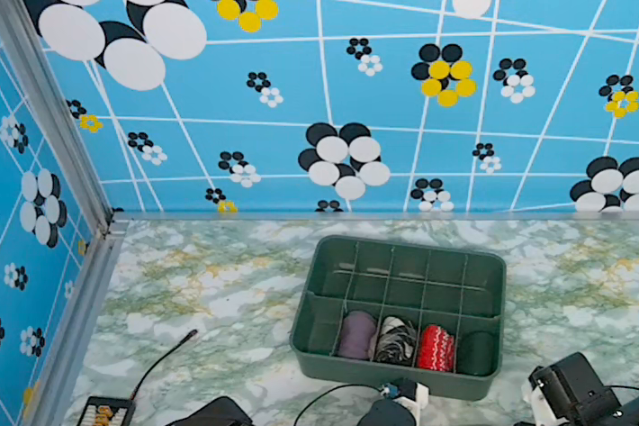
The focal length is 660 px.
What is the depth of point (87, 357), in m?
1.04
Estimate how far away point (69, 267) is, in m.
1.18
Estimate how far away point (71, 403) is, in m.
0.99
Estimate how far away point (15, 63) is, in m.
0.98
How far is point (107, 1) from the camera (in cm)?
94.7
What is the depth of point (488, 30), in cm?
98.8
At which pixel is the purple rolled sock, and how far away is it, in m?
(358, 326), 0.998 m
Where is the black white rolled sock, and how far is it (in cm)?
(396, 339), 97.8 cm
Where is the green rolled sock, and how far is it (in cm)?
(475, 343), 98.7 cm
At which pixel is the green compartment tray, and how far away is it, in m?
(431, 312), 1.008 m
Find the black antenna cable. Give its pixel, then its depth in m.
(191, 334), 1.067 m
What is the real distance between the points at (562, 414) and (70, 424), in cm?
68.3
